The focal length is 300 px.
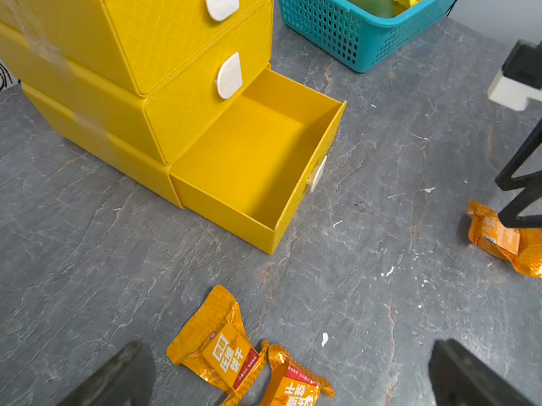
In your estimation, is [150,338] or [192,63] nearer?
[192,63]

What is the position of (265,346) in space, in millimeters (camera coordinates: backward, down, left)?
(-274, 119, 4)

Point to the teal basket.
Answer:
[352,34]

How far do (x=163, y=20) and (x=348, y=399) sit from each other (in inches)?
12.27

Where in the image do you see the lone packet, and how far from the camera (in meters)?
(509,244), 0.318 meters

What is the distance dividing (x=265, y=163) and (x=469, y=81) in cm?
39.1

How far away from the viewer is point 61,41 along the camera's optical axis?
208mm

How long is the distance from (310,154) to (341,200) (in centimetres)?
7.2

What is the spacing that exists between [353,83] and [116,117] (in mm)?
358

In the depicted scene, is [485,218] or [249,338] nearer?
[249,338]

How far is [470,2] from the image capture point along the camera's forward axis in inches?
22.99

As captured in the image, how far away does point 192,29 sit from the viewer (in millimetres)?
221

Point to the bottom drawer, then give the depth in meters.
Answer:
(258, 162), 0.377 meters

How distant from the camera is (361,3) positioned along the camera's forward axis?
16.46 inches

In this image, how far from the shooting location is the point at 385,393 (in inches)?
10.50

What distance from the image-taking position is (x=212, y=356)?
26.2cm

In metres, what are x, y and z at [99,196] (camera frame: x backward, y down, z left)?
(-0.352, -0.008, 0.193)

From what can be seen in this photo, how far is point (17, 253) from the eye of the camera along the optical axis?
319 mm

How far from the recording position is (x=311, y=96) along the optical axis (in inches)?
14.50
